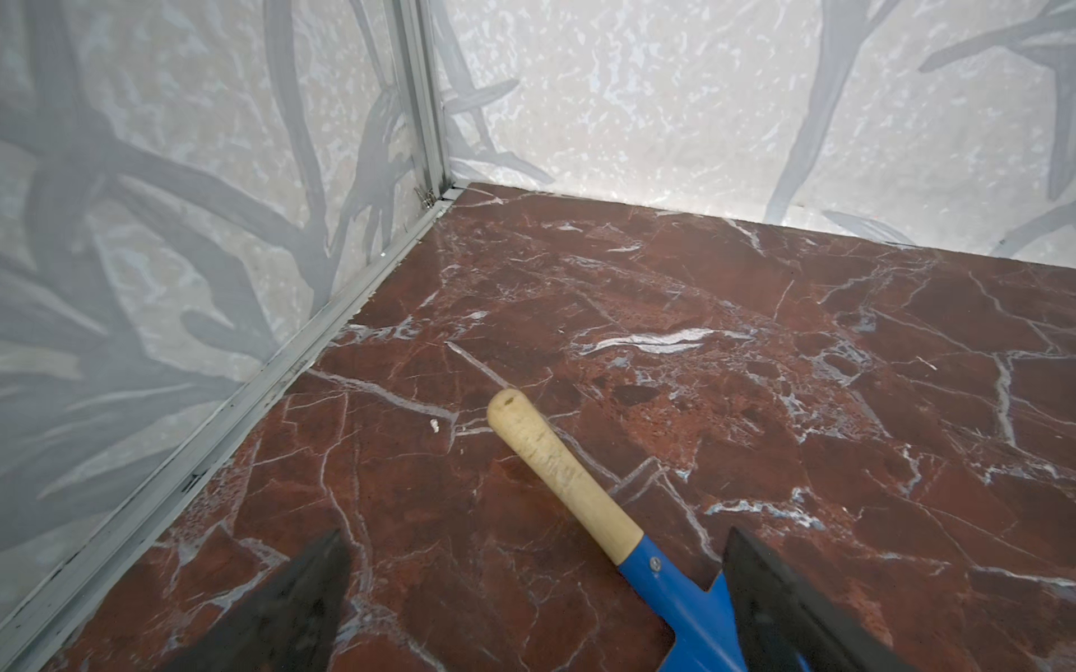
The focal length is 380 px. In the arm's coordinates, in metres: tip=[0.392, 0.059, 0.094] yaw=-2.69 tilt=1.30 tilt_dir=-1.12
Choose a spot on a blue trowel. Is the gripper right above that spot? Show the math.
Blue trowel: at (573, 477)
Where the gripper would land: (533, 638)
Error right in the image ≈ 0.018 m
Error up in the image ≈ 0.051 m
Image right, in the arm's axes = (cos(yaw), sin(yaw)) = (cos(-2.69), sin(-2.69)) = (-0.900, -0.436)
Image up, in the arm's axes = (-sin(yaw), cos(yaw)) = (0.436, -0.900)
Move = error right × image right + error up × image up = 0.018 × (-0.900, -0.436) + 0.051 × (0.436, -0.900) = (0.006, -0.054) m
Goal = tip + move = (0.392, 0.059) + (0.006, -0.054) = (0.398, 0.005) m
Length of the move = √(0.006² + (-0.054)²) = 0.054 m
Lined up (within 0.02 m)? 0.054 ≥ 0.02, so no
